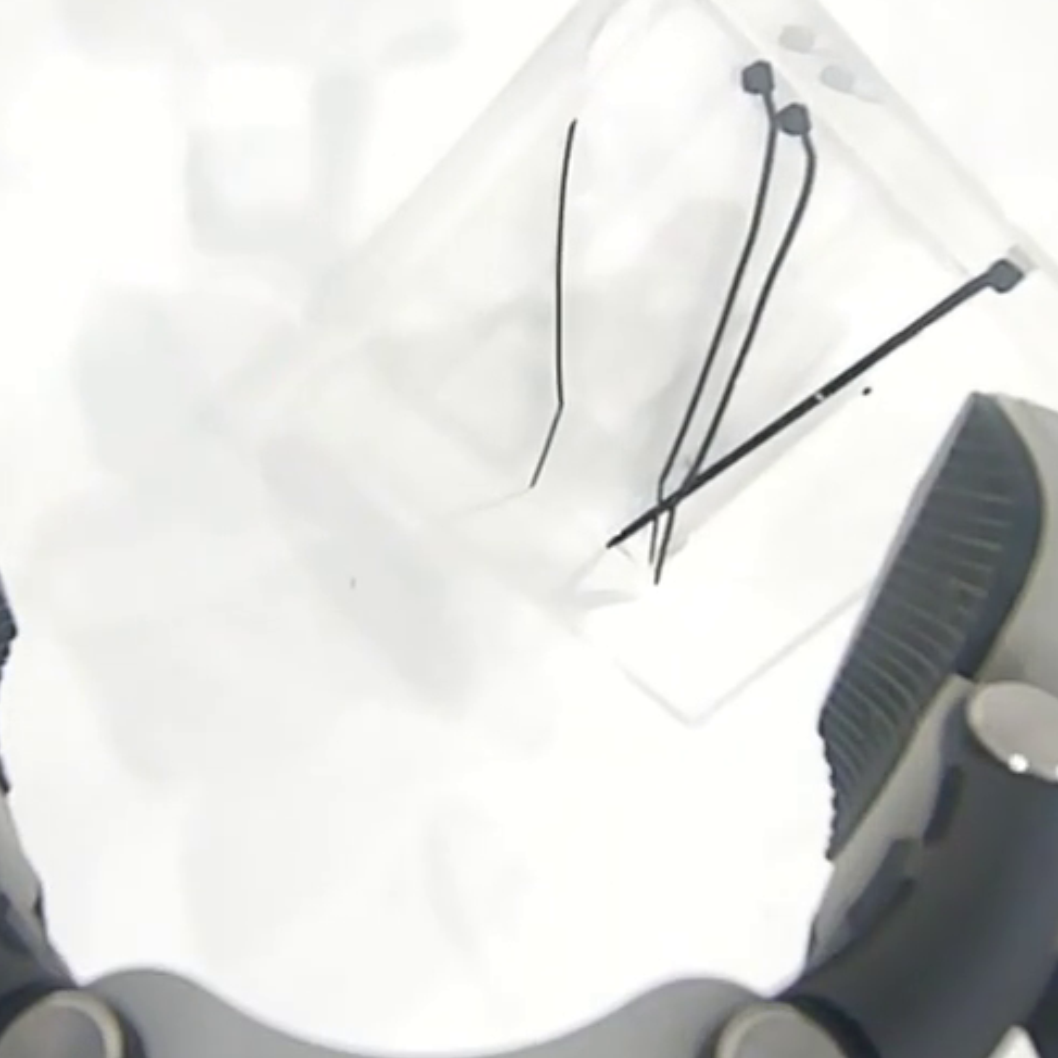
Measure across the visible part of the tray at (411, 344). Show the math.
True size ≈ 11.8 cm
Edges: (468, 546), (929, 127)
Size in the image = √((929 − 468)² + (546 − 127)²) = 623 px
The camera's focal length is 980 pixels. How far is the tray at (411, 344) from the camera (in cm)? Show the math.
Depth = focal length × true size ÷ size in the image = 980 × 11.8 ÷ 623 = 18.6 cm
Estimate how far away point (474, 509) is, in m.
0.203
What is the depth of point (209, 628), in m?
0.218
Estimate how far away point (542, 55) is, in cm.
16.7
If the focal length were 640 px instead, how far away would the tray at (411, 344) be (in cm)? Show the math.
Depth = focal length × true size ÷ size in the image = 640 × 11.8 ÷ 623 = 12.1 cm
